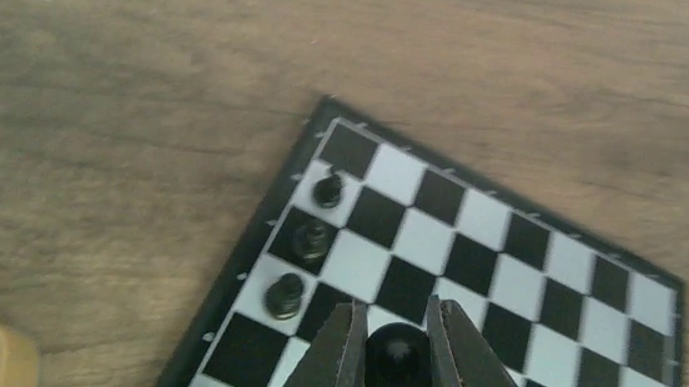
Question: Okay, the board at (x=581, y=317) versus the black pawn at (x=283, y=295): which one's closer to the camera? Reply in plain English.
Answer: The black pawn is closer to the camera.

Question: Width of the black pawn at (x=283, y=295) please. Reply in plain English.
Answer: It's about 0.7 in across.

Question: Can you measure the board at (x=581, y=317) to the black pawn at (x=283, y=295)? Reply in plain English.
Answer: roughly 7.2 in

